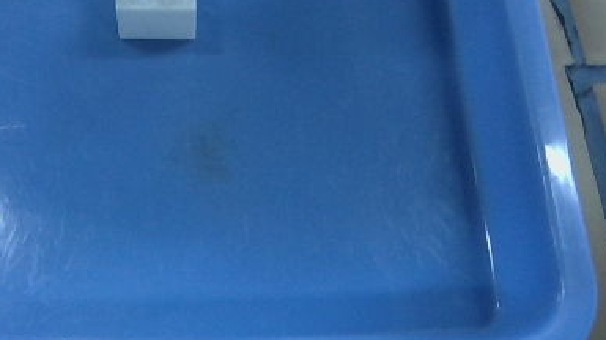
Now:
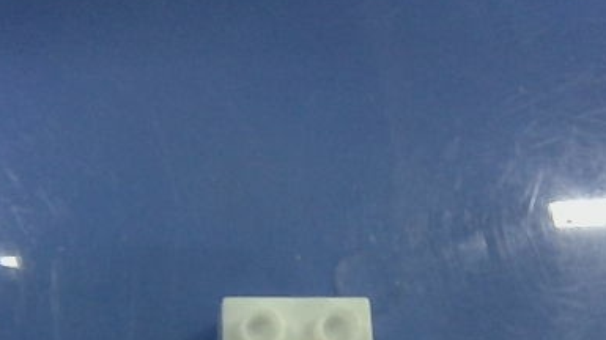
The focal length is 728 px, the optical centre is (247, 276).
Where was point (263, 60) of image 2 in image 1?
out of view
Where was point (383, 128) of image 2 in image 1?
out of view
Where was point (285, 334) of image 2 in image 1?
out of view
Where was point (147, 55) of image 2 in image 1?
out of view
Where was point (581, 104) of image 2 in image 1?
out of view
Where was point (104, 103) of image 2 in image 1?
out of view
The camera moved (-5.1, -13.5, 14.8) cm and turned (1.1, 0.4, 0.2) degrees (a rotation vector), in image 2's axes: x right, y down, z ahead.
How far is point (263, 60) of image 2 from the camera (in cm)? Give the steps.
In image 1: out of view, so can't triangulate
Depth ≈ 19.8 cm
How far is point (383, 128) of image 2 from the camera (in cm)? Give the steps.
In image 1: out of view, so can't triangulate
Depth ≈ 19.4 cm
